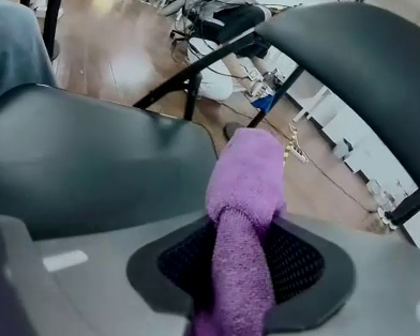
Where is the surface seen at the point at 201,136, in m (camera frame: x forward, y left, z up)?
(0.321, 0.019, 0.062)

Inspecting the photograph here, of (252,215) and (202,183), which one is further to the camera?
(202,183)

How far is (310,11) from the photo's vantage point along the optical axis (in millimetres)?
141

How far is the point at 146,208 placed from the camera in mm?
197

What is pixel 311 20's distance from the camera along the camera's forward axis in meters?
0.14

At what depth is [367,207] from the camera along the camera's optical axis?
1.53m

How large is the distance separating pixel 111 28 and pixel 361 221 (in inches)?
131.53

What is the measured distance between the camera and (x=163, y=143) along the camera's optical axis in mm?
263

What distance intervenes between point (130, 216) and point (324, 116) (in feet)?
10.46

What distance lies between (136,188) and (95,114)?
0.13 m

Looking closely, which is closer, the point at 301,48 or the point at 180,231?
the point at 180,231

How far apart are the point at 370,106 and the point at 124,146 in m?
0.30

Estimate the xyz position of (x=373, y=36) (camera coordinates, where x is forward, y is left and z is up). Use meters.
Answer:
(0.084, -0.183, 0.144)

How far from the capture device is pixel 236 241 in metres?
0.08

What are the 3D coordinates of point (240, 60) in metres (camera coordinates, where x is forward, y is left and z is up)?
(0.953, -0.190, 0.748)

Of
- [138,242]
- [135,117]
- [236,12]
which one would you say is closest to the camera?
[138,242]

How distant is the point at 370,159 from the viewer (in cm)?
190.7

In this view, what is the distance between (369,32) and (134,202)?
0.35 m

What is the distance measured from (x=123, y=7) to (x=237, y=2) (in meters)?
2.62

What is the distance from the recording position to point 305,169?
4.368 ft

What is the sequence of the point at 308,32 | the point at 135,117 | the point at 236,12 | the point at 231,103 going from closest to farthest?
the point at 308,32
the point at 135,117
the point at 236,12
the point at 231,103

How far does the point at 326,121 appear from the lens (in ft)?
7.74
